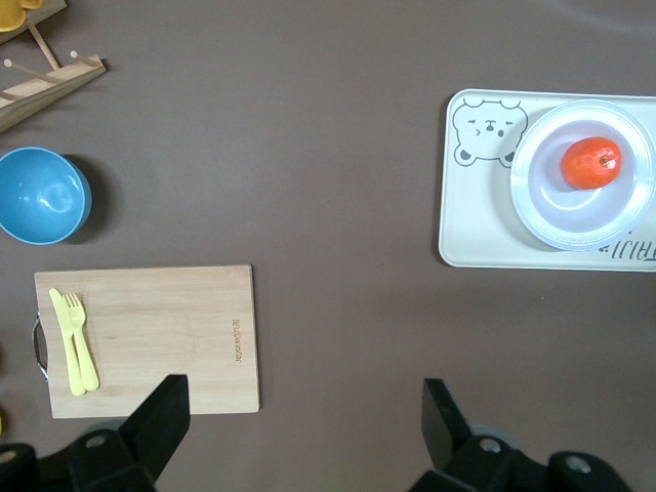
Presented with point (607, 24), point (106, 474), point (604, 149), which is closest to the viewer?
point (106, 474)

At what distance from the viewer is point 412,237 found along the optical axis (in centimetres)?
61.7

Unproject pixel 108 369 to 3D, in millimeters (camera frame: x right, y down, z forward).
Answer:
(-351, 187, 620)

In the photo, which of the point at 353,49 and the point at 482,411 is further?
the point at 482,411

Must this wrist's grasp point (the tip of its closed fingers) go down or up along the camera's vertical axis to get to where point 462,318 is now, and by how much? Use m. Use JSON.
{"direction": "down", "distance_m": 0.046}

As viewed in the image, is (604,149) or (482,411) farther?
(482,411)

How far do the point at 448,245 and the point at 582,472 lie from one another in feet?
1.777

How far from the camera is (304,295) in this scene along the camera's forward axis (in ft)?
2.049

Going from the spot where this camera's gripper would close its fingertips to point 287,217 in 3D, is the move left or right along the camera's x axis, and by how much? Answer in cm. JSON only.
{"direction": "left", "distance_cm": 5.7}

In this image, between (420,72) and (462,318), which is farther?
(462,318)

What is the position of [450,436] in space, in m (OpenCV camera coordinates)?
(0.034, 0.054, 0.114)

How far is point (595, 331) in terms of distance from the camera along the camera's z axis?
64.0 cm

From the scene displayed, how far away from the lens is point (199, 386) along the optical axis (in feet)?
2.056

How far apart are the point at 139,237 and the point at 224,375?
9.94 inches

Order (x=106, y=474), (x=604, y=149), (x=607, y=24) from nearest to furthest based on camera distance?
(x=106, y=474) < (x=604, y=149) < (x=607, y=24)

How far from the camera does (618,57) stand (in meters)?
0.591

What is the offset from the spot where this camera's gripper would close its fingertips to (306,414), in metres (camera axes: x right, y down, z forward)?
(-0.029, 0.207, 0.484)

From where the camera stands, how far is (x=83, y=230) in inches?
23.82

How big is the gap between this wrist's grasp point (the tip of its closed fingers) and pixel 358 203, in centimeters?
46.8

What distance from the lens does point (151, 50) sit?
1.888ft

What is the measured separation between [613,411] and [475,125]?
1.727 feet

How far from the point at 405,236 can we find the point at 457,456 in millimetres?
526

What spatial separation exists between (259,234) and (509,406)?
49.5 cm

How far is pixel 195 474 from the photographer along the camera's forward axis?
65.7cm

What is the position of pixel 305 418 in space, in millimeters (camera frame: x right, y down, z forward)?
(-41, 276, 649)

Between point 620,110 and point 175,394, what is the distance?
706mm

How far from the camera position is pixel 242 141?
0.594 metres
